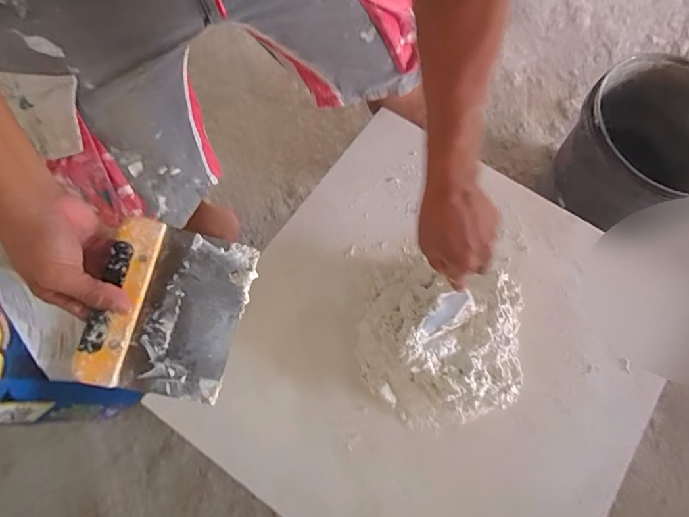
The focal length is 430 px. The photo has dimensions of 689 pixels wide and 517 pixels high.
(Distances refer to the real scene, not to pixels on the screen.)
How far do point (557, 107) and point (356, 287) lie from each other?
900mm

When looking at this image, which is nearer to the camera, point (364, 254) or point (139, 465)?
point (364, 254)

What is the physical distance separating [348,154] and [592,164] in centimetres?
46.3

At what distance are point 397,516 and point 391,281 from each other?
1.024ft

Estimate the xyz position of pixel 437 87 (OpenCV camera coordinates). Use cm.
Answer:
(7.9, -14.4, 35.3)

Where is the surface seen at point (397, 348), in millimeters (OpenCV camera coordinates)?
(70, 116, 547)

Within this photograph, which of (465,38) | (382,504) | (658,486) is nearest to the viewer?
(465,38)

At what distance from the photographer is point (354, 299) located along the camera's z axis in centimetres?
64.8

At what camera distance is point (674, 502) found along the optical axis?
0.823 m

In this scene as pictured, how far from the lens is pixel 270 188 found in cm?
110.6

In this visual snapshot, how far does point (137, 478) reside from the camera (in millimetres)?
922

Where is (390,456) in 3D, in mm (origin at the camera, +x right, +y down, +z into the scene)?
(64, 270, 580)

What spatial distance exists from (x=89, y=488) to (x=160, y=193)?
683mm

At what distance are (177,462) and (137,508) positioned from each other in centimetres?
10.9

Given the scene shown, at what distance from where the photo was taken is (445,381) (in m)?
0.523

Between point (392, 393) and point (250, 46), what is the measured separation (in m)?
1.102

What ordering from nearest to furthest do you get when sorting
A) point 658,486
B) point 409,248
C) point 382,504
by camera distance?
point 382,504 < point 409,248 < point 658,486

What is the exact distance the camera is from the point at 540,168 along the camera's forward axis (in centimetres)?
107.7

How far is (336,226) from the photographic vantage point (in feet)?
2.266

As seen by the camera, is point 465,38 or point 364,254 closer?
point 465,38

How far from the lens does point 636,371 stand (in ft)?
1.909

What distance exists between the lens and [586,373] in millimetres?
585

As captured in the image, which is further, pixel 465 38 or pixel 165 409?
pixel 165 409
